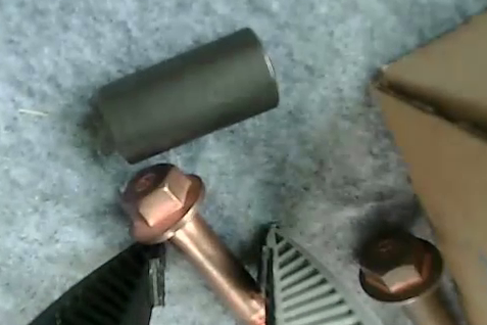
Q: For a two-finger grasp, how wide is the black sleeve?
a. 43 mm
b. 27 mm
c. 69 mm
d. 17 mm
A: d. 17 mm
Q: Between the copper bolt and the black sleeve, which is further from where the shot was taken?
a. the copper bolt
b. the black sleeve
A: a. the copper bolt
